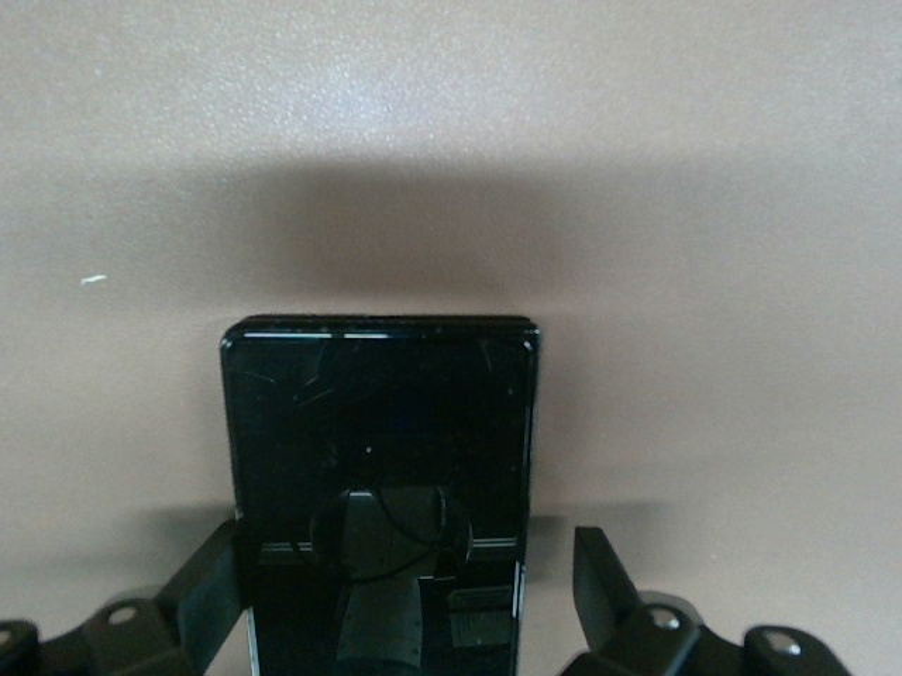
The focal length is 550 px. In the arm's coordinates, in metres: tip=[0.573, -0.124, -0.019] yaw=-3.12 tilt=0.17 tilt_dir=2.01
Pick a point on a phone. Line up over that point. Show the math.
Phone: pixel (381, 430)
Spot straight below the gripper: (418, 538)
Error right in the image: about -0.007 m
Error up in the image: about 0.049 m
Image right, in the arm's axes = (cos(yaw), sin(yaw)) = (cos(-3.12), sin(-3.12)) = (-1.000, -0.022)
Image up, in the arm's axes = (-sin(yaw), cos(yaw)) = (0.022, -1.000)
Move = error right * image right + error up * image up = -0.007 * (-1.000, -0.022) + 0.049 * (0.022, -1.000) = (0.008, -0.049) m
Goal = tip + move = (0.573, -0.124) + (0.008, -0.049) = (0.581, -0.173) m
Distance to move = sqrt(0.008^2 + (-0.049)^2) = 0.050 m
Lined up before the move (within 0.02 m)? 0.050 >= 0.02, so no
